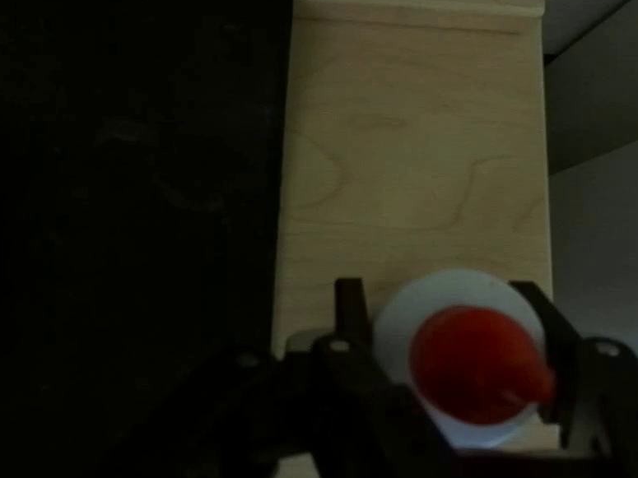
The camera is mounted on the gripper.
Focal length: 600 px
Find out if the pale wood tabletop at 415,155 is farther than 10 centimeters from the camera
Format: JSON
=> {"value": true}
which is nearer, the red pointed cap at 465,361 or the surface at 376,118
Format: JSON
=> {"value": "red pointed cap at 465,361"}
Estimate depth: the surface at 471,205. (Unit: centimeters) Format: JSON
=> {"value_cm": 24.4}
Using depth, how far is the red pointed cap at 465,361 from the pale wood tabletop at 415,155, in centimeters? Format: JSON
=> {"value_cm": 13.6}
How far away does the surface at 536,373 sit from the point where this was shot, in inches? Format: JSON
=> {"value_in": 4.5}
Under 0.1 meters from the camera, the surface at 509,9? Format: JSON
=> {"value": false}
